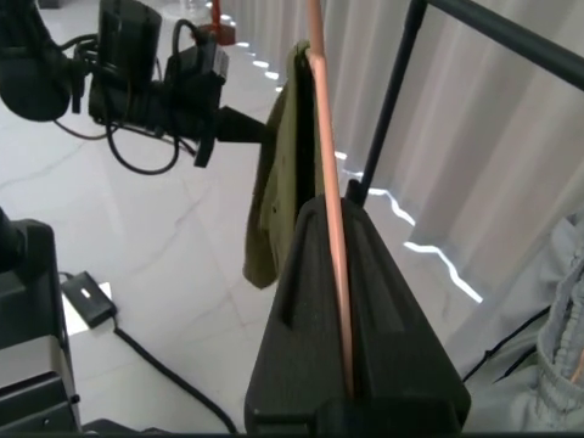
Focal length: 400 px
Can you estimate how far the point at <364, 146> is from the point at <88, 382>?
A: 1.5 m
B: 2.7 m
A

What's the distance to the point at <563, 93> from the camera position?
A: 1.0 m
B: 0.6 m
A

From where this photo was taken, how far away is the point at <96, 340>?
A: 1.3 m
B: 2.6 m
C: 5.0 m
A

Which sits further from the lens, the point at <524, 340> or the point at <88, 382>?
A: the point at <88, 382>
B: the point at <524, 340>
A

